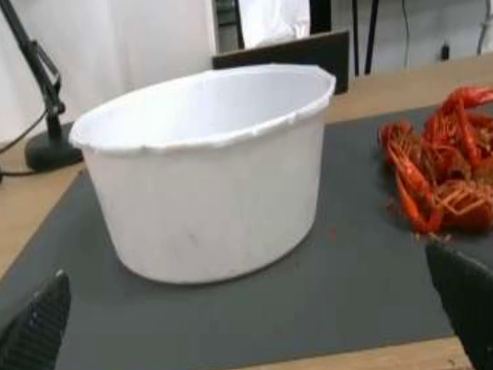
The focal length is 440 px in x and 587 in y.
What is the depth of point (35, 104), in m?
0.882
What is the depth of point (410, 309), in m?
0.280
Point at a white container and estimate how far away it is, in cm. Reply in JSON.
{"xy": [204, 162], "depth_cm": 29.0}
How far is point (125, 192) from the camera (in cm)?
31.6
